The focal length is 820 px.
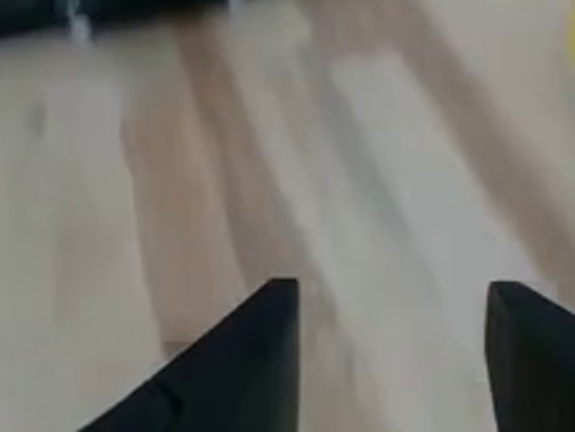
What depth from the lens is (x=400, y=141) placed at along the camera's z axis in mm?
452

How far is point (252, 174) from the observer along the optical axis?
0.445m

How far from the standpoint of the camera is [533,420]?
8.6cm

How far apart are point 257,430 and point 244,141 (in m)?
0.394

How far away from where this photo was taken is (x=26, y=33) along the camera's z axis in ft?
1.833

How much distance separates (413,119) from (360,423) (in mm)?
194

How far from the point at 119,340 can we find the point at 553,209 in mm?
221

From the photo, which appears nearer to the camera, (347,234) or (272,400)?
(272,400)

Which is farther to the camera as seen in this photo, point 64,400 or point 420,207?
point 420,207

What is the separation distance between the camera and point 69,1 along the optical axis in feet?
1.780

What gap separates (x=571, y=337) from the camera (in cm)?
8.5

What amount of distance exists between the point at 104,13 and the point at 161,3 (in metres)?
0.039

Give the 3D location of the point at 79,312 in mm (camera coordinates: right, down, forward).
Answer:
(-97, 45, 390)

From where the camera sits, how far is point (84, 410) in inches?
13.92

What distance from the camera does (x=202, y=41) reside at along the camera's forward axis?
1.764 feet

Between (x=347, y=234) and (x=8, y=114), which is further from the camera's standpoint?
(x=8, y=114)

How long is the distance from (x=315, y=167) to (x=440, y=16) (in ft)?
0.541

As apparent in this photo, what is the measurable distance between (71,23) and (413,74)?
232 millimetres

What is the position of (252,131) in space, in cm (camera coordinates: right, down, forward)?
(-2.0, -4.9, 47.0)

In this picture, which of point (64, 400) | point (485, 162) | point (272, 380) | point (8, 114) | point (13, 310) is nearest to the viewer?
point (272, 380)

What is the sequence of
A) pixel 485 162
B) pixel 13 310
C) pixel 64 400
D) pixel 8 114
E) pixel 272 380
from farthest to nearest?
pixel 8 114 → pixel 485 162 → pixel 13 310 → pixel 64 400 → pixel 272 380

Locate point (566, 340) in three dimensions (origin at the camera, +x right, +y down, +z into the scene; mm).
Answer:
(29, 13, 84)

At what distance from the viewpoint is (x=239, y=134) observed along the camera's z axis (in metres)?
0.469
